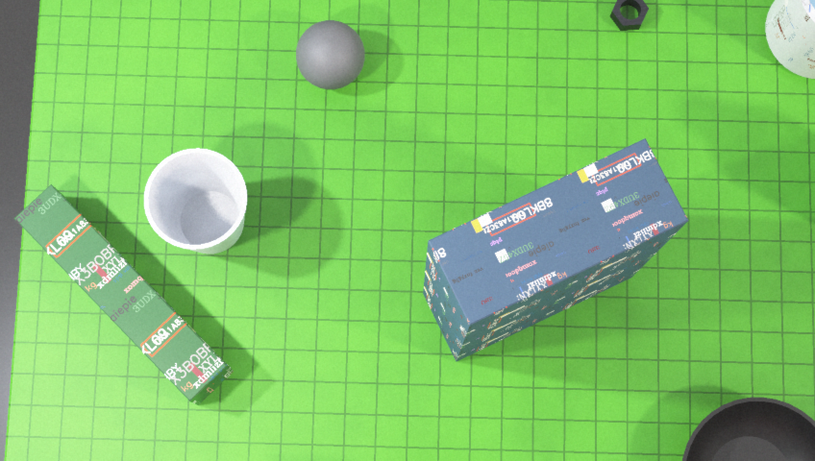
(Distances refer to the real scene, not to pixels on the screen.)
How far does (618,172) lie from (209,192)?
14.44 inches

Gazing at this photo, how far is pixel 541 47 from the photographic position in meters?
1.17

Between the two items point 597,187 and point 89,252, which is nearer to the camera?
point 597,187

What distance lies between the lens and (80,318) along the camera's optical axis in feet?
3.71

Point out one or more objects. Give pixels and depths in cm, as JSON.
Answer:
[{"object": "nut", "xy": [626, 22], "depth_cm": 116.2}]

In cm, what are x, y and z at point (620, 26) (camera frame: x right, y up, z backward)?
(17.0, 16.3, -116.8)

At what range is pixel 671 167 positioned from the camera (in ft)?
3.79

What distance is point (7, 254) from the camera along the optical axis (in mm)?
2060

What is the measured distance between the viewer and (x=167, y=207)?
110.8 centimetres

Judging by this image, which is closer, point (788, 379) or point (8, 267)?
point (788, 379)

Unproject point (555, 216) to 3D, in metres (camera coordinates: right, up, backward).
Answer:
(0.092, 0.009, -0.911)

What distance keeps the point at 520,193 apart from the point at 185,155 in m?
0.27

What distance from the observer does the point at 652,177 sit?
36.05 inches

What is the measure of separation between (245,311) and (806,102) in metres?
0.47

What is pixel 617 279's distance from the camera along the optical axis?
1.09m

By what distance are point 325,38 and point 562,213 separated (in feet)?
0.96

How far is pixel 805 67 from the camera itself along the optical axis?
1.14m

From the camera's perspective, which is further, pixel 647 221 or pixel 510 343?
pixel 510 343
